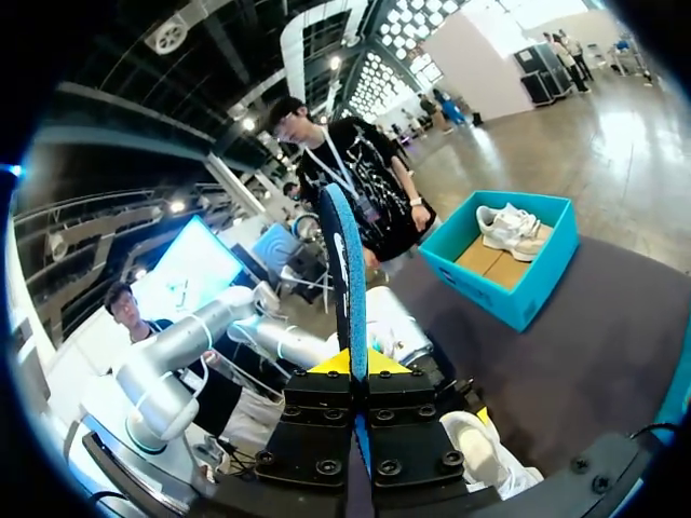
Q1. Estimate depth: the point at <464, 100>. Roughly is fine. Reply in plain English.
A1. Close to 433 centimetres.

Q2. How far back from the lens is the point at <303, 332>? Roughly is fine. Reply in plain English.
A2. Looks like 57 centimetres.

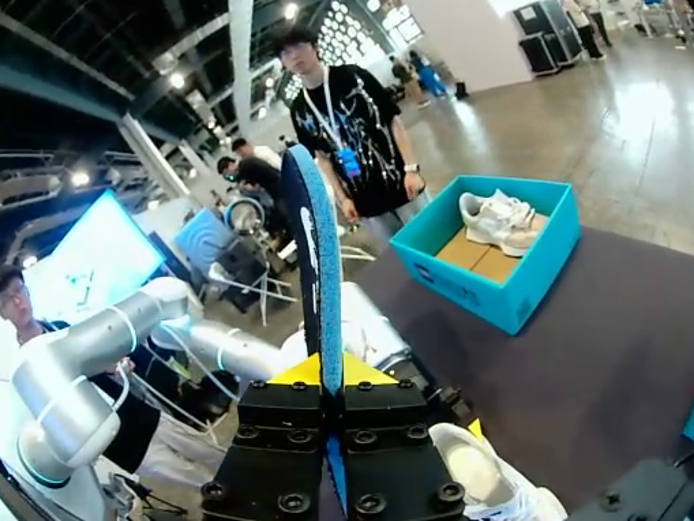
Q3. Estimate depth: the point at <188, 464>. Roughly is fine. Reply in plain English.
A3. Close to 88 centimetres.

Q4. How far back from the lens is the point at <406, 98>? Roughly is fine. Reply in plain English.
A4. Looks like 603 centimetres.

